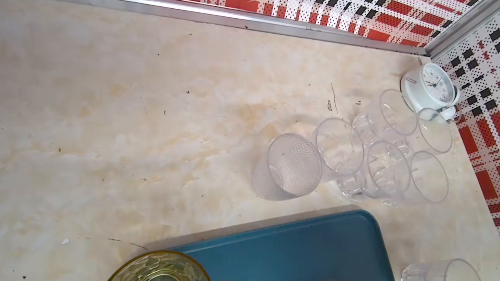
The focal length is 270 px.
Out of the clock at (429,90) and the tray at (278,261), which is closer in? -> the tray
